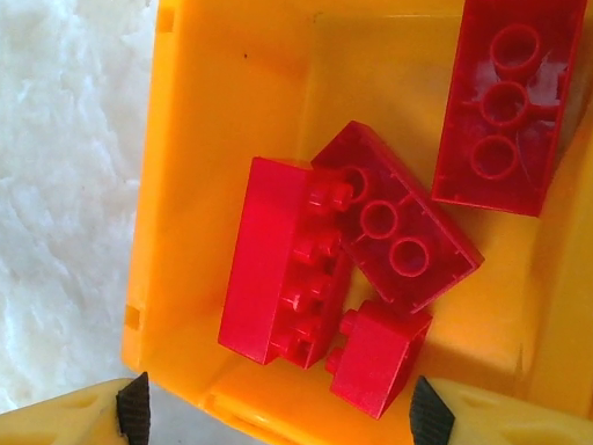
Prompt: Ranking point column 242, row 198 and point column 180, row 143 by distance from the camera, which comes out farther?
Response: point column 242, row 198

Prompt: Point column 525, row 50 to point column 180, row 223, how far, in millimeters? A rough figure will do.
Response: 115 millimeters

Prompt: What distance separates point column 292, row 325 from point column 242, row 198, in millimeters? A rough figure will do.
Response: 50 millimeters

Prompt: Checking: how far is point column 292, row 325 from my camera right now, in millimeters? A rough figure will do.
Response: 154 millimeters

